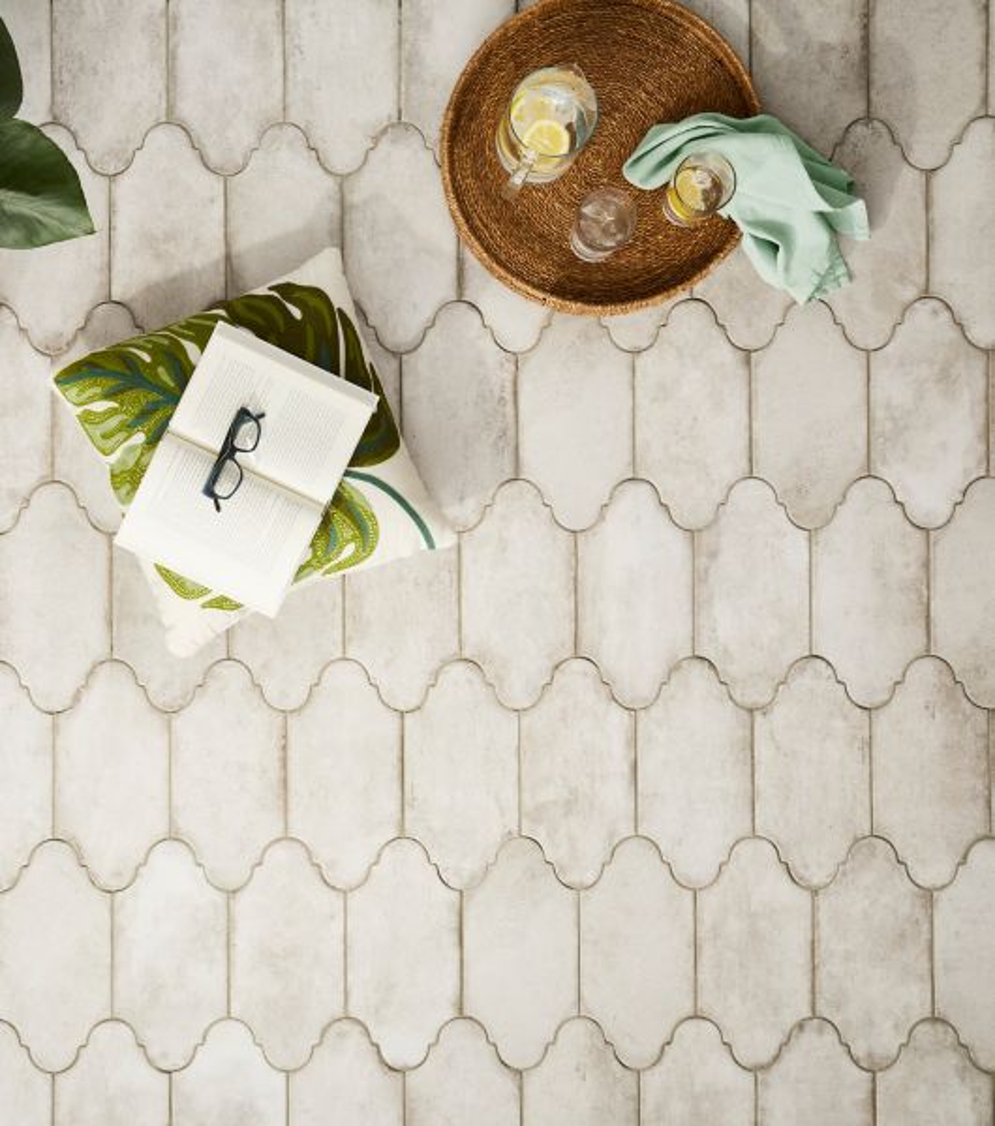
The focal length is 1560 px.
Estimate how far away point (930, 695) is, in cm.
227.8
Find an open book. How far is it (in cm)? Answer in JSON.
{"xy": [269, 473], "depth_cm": 208.5}
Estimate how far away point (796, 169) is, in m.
2.12
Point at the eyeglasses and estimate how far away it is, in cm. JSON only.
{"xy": [229, 456], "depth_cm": 207.4}
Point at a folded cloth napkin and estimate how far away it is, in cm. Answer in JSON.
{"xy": [766, 196], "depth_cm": 214.2}
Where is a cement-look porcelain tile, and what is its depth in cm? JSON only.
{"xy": [691, 413], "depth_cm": 227.0}
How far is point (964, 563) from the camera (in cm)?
227.7
